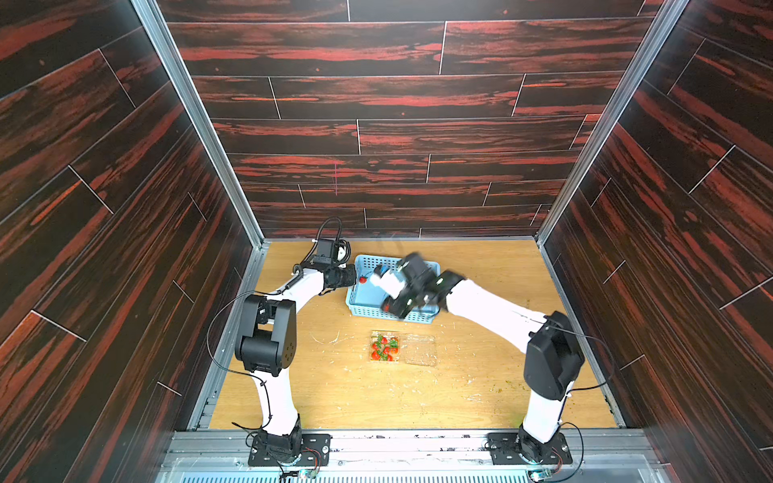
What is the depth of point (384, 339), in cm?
93.4
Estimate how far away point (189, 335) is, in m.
0.851
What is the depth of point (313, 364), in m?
0.899
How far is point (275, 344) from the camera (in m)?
0.526
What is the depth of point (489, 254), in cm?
118.3
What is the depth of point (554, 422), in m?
0.586
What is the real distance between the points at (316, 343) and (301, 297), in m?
0.373
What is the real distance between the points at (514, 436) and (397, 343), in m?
0.393
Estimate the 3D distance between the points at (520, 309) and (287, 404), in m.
0.512
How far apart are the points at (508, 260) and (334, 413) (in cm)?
83.3
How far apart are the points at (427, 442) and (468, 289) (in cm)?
45.7
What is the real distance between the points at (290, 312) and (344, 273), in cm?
36.1
